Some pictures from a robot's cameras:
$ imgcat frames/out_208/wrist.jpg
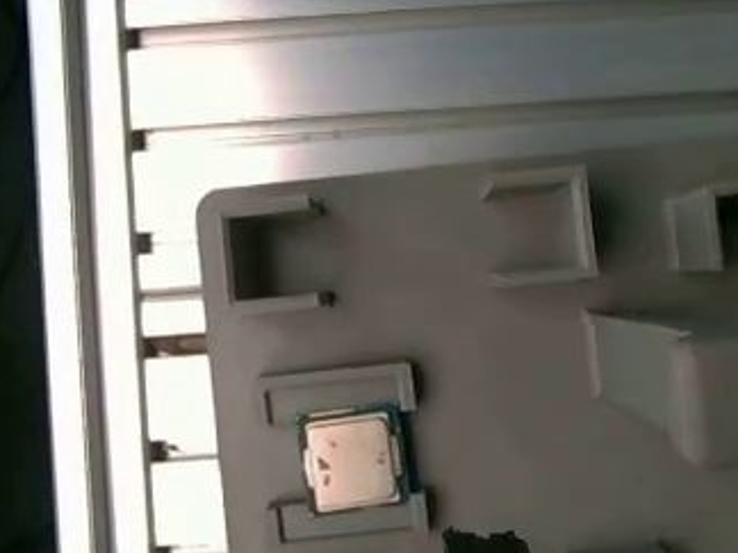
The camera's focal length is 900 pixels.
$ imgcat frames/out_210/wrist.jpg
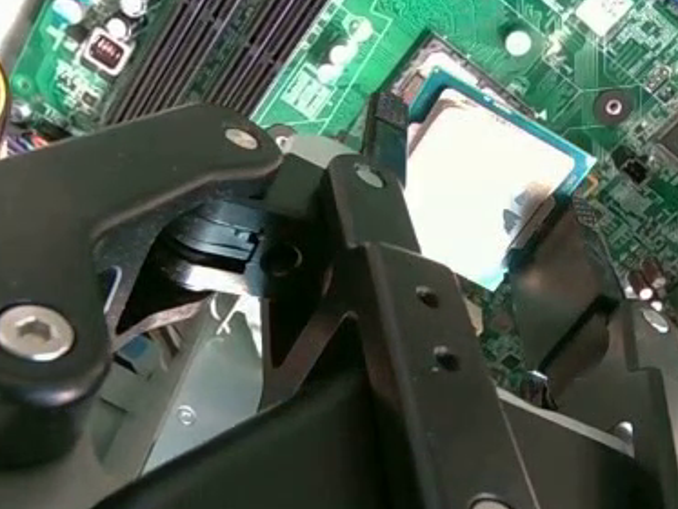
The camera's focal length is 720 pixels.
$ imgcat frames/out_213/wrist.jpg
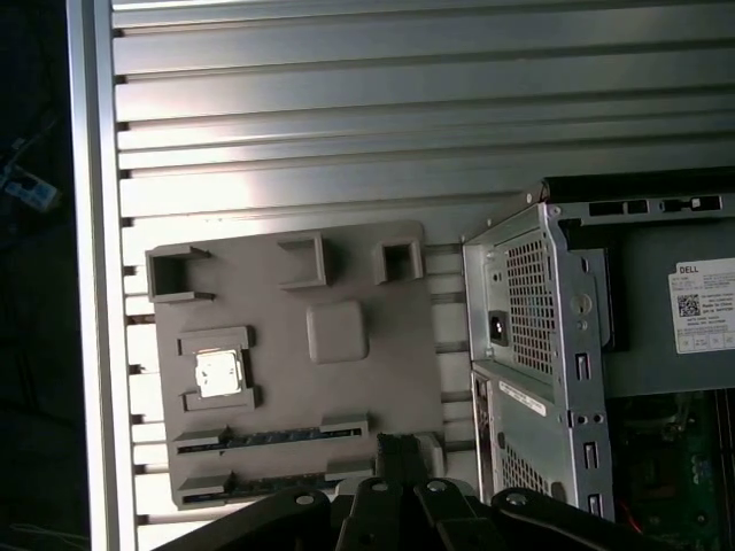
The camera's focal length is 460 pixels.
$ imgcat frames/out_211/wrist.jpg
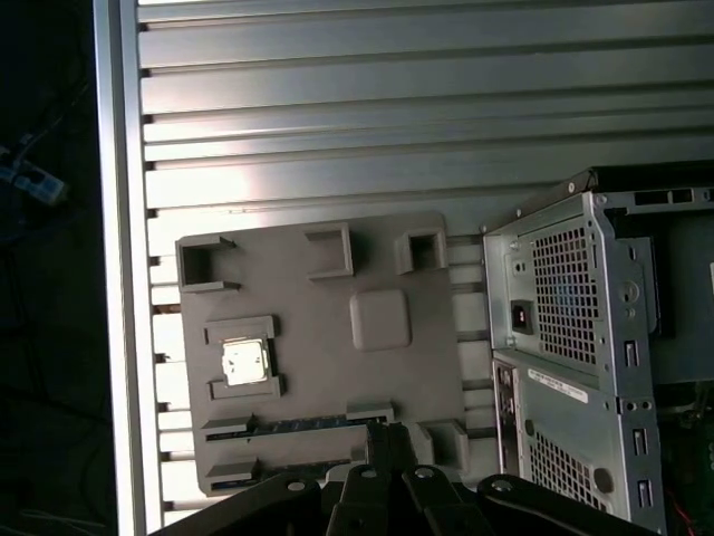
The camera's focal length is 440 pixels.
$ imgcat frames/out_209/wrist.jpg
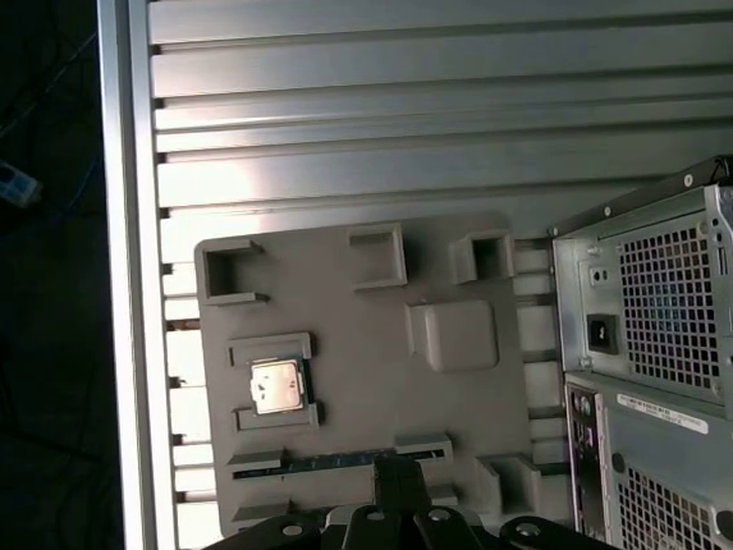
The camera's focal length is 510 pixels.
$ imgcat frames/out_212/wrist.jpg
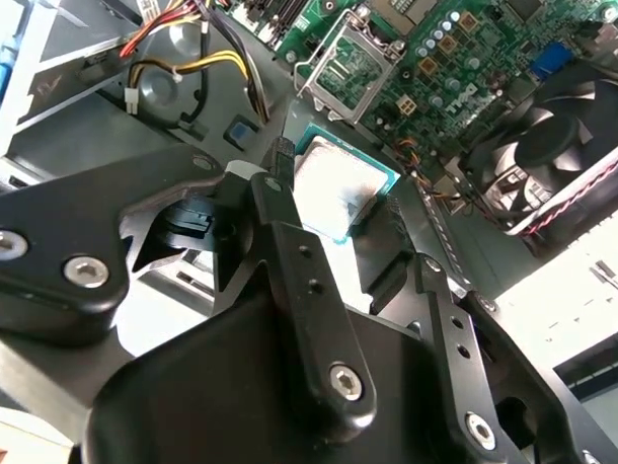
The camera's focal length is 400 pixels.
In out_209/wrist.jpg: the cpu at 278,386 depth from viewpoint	33.0cm.
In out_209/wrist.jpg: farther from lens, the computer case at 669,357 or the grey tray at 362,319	The grey tray.
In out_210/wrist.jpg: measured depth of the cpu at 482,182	14.6cm.
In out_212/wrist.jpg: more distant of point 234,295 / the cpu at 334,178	The cpu at 334,178.
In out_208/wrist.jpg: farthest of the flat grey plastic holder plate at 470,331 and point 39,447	Point 39,447.
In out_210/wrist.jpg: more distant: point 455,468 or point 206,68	Point 206,68.
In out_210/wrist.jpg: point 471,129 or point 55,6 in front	Point 471,129.
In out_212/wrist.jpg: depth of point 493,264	24.4cm.
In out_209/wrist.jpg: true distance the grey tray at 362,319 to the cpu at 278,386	7.2cm.
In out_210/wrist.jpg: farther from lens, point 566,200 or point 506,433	Point 566,200.
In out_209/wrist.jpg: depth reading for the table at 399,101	36.7cm.
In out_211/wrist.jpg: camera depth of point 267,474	34.3cm.
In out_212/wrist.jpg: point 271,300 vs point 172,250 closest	Point 271,300.
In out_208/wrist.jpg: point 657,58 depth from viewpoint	34.1cm.
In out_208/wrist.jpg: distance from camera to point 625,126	34.2cm.
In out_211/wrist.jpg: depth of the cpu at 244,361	34.0cm.
